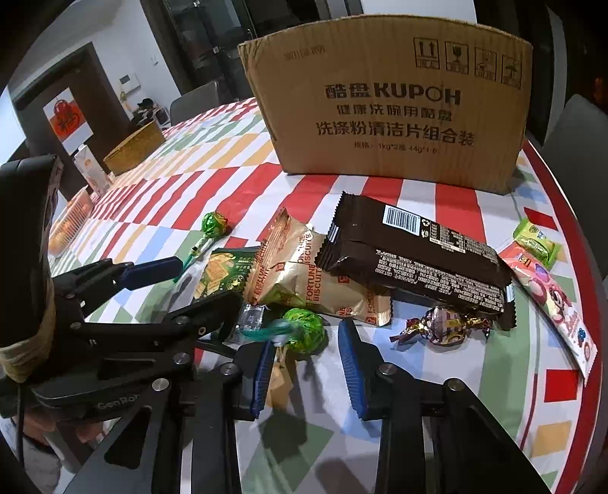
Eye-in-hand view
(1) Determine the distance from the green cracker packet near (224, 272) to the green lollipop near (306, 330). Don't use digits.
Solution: Three inches.
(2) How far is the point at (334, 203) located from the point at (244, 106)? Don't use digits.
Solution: Twenty-two inches.
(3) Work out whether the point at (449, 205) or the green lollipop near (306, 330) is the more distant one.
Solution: The point at (449, 205).
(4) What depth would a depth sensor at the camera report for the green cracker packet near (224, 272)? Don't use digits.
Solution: Seven inches.
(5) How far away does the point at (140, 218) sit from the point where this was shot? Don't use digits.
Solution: Twelve inches.
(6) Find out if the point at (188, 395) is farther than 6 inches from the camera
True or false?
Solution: False.
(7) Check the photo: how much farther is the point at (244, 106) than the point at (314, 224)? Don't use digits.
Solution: Fourteen inches.
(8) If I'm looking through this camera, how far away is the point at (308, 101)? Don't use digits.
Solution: Six inches.
